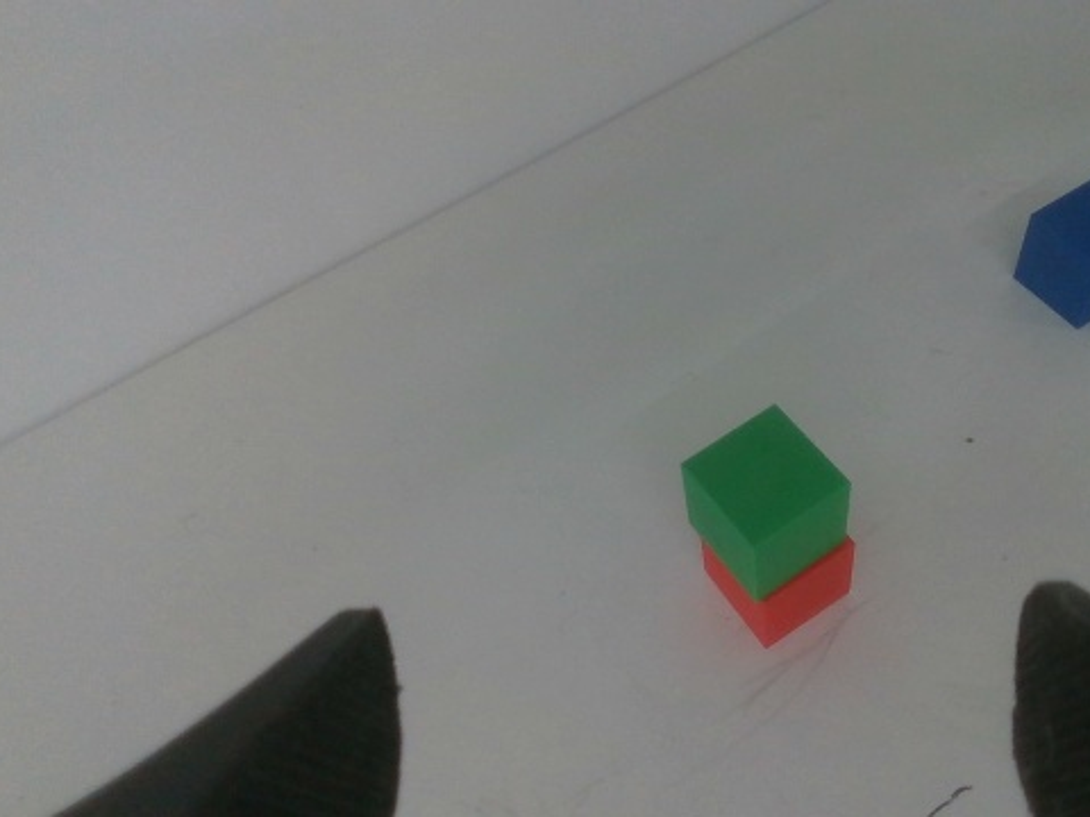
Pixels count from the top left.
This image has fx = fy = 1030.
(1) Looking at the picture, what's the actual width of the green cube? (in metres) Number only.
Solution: 0.061
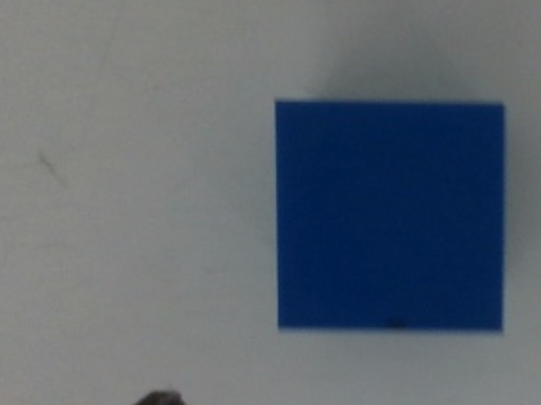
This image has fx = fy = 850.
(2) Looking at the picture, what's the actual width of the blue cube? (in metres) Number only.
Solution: 0.050
